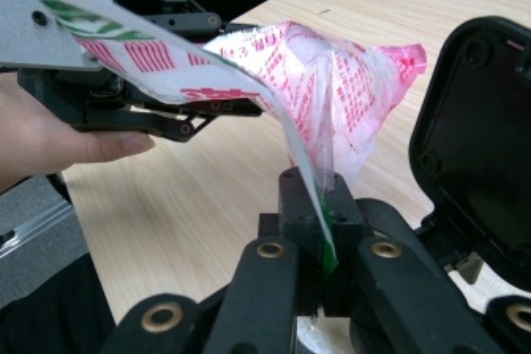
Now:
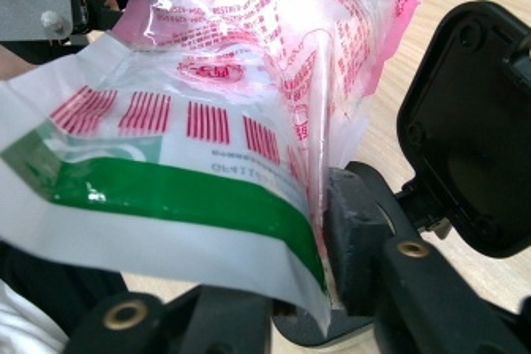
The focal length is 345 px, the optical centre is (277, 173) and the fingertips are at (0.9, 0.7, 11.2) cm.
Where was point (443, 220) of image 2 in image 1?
[471, 255]
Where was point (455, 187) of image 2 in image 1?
[481, 216]
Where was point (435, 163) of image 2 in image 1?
[455, 193]
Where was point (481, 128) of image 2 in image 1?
[501, 147]
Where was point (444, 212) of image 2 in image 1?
[472, 246]
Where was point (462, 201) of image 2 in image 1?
[491, 233]
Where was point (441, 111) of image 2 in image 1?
[456, 135]
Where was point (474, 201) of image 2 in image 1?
[506, 231]
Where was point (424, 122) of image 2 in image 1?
[438, 151]
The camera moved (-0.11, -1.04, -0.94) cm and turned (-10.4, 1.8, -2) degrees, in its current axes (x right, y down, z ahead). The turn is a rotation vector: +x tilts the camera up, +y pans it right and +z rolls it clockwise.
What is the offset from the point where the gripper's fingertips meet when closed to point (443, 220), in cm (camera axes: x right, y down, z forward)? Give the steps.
Same point in image 1: (471, 255)
Lens distortion: small
With the camera's turn undone = (471, 255) rotated by (10.4, -1.8, 2) degrees = (450, 196)
Parallax in y = 196 − 220 = -24 px
Pixels from centre = 196 − 173 = 23 px
Depth = (focal length × move down − pixels from centre × move ahead) / parallax = (345 × (-1.04) − 23 × (-0.94)) / (-24) = (-358.8 − (-21.62)) / (-24) = -337.18 / (-24) = 14.0 cm
Right of the camera = (x − centre x) × depth / focal length = (443 − 277) × 14.0 / 345 = 6.7 cm
Down from the camera = (y − centre y) × depth / focal length = (220 − 173) × 14.0 / 345 = 1.9 cm
From the fingertips = (right, down, depth) − fingertips = (6.7, 1.9, 14.0) − (0.9, 0.7, 11.2) = (5.8, 1.2, 2.8) cm
Between the fingers? no
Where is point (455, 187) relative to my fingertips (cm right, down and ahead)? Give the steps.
Same point in image 1: (481, 216)
Lens distortion: small
With the camera's turn undone = (481, 216) rotated by (10.4, -1.8, 2) degrees = (465, 160)
Parallax in y = 160 − 187 = -27 px
Pixels from centre = 160 − 173 = -13 px
Depth = (focal length × move down − pixels from centre × move ahead) / parallax = (345 × (-1.04) − (-13) × (-0.94)) / (-27) = (-358.8 − 12.22) / (-27) = -371.02 / (-27) = 13.7 cm
Right of the camera = (x − centre x) × depth / focal length = (455 − 277) × 13.7 / 345 = 7.1 cm
Down from the camera = (y − centre y) × depth / focal length = (187 − 173) × 13.7 / 345 = 0.6 cm
From the fingertips = (right, down, depth) − fingertips = (7.1, 0.6, 13.7) − (0.9, 0.7, 11.2) = (6.2, -0.1, 2.5) cm
Between the fingers? no
